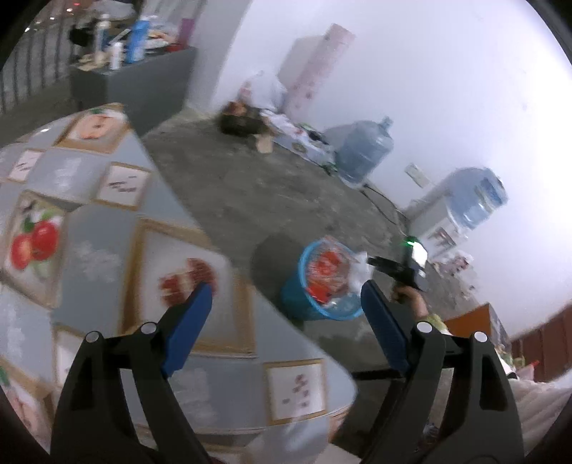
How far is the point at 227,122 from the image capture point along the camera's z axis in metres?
1.056

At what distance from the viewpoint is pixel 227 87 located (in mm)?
1041

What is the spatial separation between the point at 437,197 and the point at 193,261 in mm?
1599

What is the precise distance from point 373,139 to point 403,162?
1.138ft

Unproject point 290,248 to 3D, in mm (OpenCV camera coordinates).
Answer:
(12, 87, 881)

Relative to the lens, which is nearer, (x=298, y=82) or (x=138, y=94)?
(x=138, y=94)

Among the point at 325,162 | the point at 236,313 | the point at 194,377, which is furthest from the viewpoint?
the point at 325,162

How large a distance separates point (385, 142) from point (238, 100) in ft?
3.023

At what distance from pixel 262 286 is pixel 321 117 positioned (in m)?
1.183

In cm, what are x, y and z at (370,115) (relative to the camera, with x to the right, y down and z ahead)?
(53.2, -71.4, 120.7)

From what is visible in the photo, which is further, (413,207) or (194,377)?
(413,207)

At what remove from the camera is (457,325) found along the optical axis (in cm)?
71.1

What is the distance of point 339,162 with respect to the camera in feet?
4.282

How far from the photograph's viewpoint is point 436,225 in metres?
1.156

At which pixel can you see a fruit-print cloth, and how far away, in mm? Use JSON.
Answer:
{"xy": [106, 228], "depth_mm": 173}

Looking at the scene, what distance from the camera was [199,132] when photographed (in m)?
1.017

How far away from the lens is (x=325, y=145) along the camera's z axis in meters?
1.311

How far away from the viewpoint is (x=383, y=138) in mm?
1106
